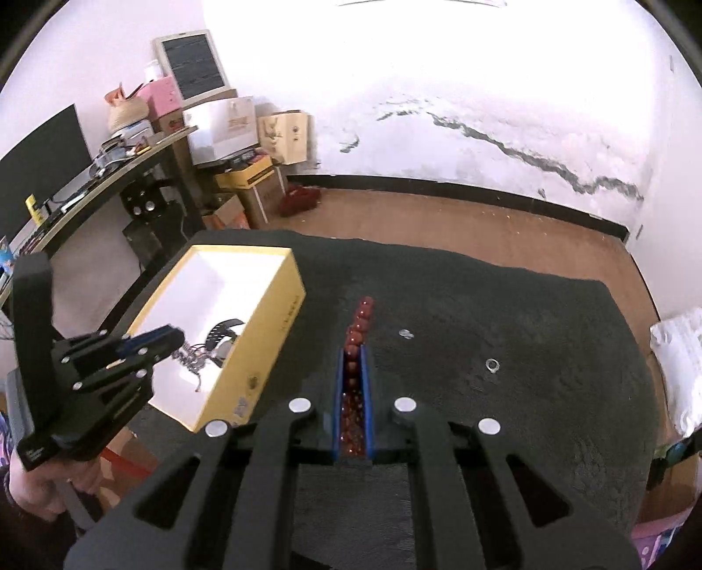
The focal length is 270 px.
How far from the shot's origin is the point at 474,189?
4.708 feet

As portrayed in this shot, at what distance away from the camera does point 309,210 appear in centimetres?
161.6

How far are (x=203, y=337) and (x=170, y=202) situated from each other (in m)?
0.994

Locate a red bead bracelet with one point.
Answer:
[358,329]

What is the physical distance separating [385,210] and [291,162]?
26.09 inches

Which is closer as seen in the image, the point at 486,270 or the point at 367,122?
the point at 486,270

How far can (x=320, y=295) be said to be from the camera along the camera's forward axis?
0.491 metres

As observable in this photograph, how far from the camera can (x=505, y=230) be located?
4.180 ft

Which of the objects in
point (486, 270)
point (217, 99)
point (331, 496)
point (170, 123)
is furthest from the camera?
point (217, 99)

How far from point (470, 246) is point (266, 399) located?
1.168 metres

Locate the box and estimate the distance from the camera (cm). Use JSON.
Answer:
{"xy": [272, 333], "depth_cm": 38.6}

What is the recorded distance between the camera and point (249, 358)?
1.090 feet

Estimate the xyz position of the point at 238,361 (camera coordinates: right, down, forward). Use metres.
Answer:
(-0.144, 0.093, 0.307)

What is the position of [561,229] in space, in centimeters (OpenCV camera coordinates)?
(128.0, -35.1, 124.5)

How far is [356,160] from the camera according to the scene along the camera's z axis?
5.182 feet

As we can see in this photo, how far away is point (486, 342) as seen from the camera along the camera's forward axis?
14.92 inches

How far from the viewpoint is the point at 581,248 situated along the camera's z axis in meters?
1.120

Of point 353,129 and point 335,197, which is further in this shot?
point 335,197

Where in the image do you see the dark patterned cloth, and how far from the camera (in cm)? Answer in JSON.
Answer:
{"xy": [526, 350], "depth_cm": 35.4}

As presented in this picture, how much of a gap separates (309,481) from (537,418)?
321 mm

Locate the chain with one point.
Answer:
(192, 361)

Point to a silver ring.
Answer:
(492, 364)
